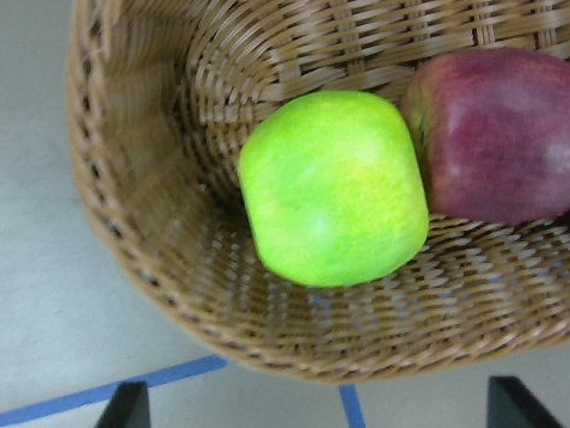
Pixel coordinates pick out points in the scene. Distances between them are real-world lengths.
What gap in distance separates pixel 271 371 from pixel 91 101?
0.451 ft

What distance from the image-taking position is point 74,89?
20.2 cm

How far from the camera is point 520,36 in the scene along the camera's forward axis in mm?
270

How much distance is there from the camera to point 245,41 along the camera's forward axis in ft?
0.851

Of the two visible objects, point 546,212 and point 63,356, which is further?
point 63,356

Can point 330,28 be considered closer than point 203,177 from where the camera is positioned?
Yes

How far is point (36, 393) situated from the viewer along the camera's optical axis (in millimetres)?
318

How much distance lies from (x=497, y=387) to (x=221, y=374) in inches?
8.25

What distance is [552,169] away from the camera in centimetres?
21.5

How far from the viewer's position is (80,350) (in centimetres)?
31.2

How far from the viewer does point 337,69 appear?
0.875ft

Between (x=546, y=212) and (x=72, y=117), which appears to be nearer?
(x=72, y=117)

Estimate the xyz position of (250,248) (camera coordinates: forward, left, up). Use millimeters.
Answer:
(285, 18, -17)

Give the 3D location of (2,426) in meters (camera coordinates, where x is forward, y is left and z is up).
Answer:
(0.323, 0.164, -0.123)

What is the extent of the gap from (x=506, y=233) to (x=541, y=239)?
0.018m

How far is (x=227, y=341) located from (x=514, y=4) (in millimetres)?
209

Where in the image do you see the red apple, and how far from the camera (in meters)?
(504, 138), 0.211 meters

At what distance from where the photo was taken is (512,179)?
21.9 centimetres

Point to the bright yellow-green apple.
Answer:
[333,189]
